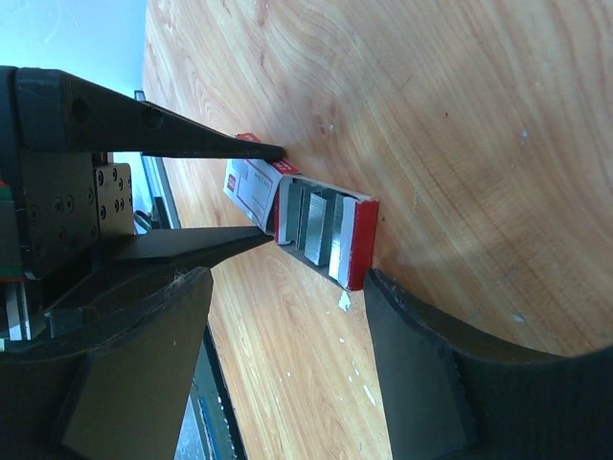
> distance from camera to the surface at x=353, y=152? Use cm. Answer in JSON.
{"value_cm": 15.5}
> How do the surface at x=400, y=139 and the surface at x=354, y=345 compare, which is closer to the camera? Answer in JSON.
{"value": "surface at x=400, y=139"}
> Give the depth of the surface at x=15, y=113 relative to the camera. Use cm. Answer in JSON.
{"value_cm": 10.1}
